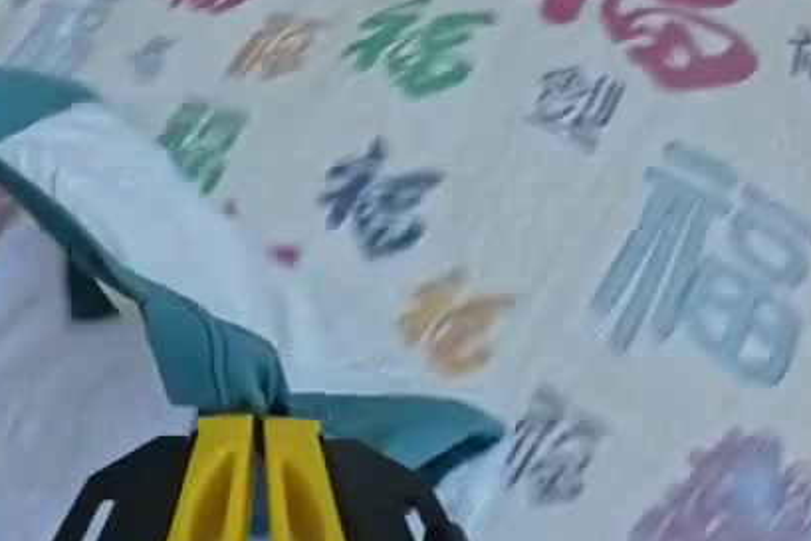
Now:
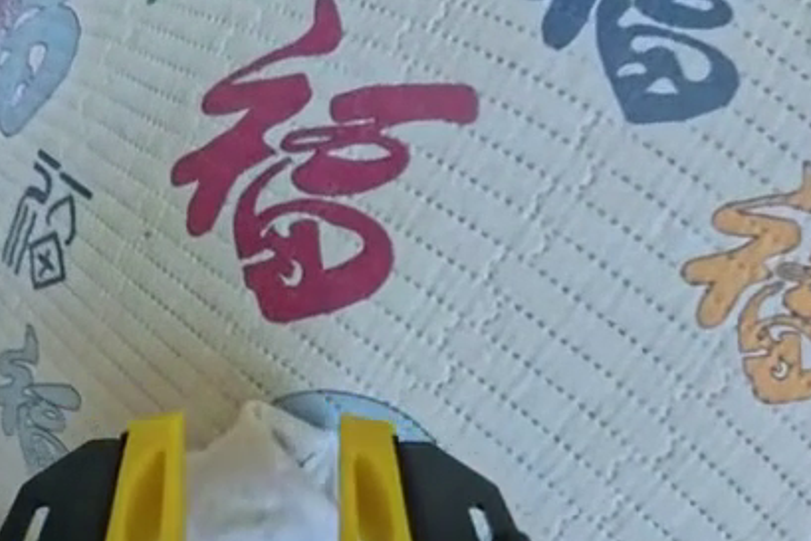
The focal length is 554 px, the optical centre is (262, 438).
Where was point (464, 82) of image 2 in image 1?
[289, 249]
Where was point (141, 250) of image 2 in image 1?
[116, 340]
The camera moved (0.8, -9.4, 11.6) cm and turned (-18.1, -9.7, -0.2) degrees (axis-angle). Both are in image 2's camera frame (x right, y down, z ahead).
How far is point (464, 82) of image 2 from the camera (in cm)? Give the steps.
In image 1: (289, 249)
Lens distortion: too large to triangulate
Depth by eye ≈ 12.1 cm
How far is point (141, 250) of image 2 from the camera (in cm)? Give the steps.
In image 1: (116, 340)
Lens distortion: small
Without the rotation = (116, 340) rotated by (18.1, 9.7, 0.2) degrees = (204, 148)
Shift in y = 148 - 250 = -102 px
Pixels from centre = 148 - 438 = -290 px
Depth = (focal length · move down - pixels from centre · move ahead) / shift = (554 · (-9.4) - (-290) · 11.6) / (-102) = (-5207.6 - (-3364)) / (-102) = -1843.6 / (-102) = 18.1 cm
